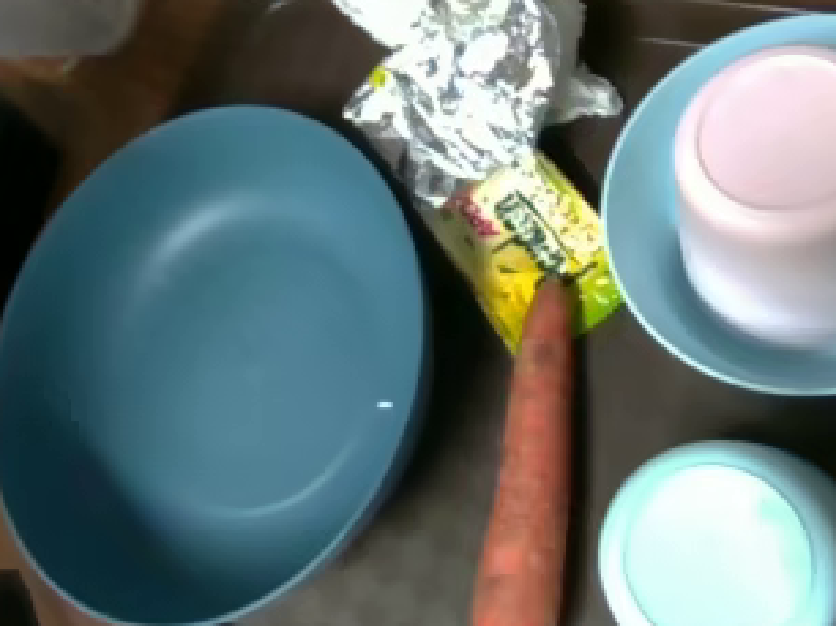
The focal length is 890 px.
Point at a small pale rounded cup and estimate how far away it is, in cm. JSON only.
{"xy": [793, 154], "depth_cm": 22.3}
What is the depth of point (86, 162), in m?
0.459
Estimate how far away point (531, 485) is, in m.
0.294
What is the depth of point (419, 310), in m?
0.328
